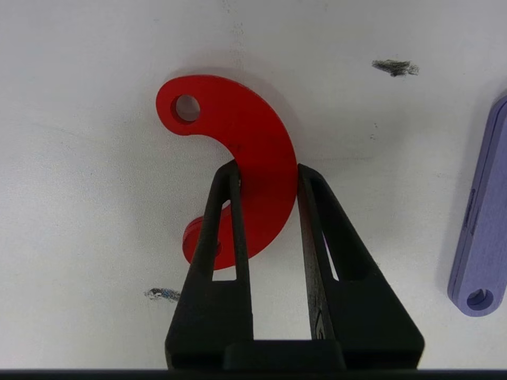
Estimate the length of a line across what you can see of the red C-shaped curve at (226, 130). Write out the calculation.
Actual size: about 5.8 cm
Endpoints: (191, 75), (286, 222)
Size in pixels = sqrt((286 - 191)^2 + (222 - 75)^2) = 175 px
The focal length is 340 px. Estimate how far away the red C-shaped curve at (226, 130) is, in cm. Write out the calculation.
Distance = focal length * actual size / size in pixels = 340 * 5.8 / 175 = 11.3 cm
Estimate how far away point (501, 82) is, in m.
0.119
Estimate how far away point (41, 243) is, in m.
0.139
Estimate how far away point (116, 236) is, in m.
0.137
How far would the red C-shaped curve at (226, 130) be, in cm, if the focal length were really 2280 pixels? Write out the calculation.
Distance = focal length * actual size / size in pixels = 2280 * 5.8 / 175 = 75.6 cm
